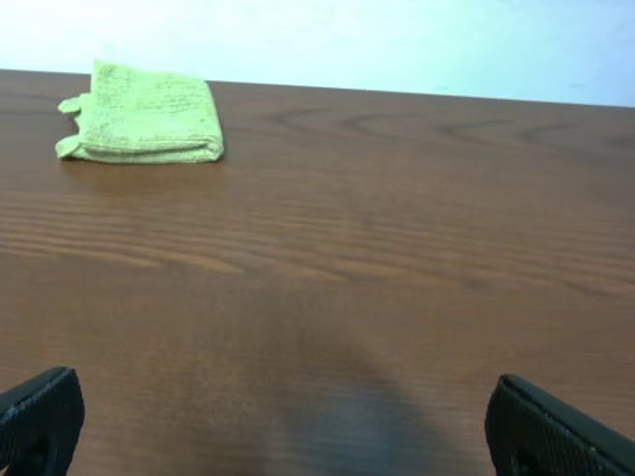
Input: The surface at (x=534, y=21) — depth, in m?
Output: 0.583 meters
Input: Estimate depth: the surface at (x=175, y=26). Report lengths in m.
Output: 0.557 meters
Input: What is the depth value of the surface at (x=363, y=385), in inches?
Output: 10.4 inches
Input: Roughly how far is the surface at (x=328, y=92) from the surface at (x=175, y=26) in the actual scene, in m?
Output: 0.215 meters
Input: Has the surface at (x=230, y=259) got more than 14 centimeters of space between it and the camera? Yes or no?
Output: yes
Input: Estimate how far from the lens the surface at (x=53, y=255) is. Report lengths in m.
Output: 0.315 meters
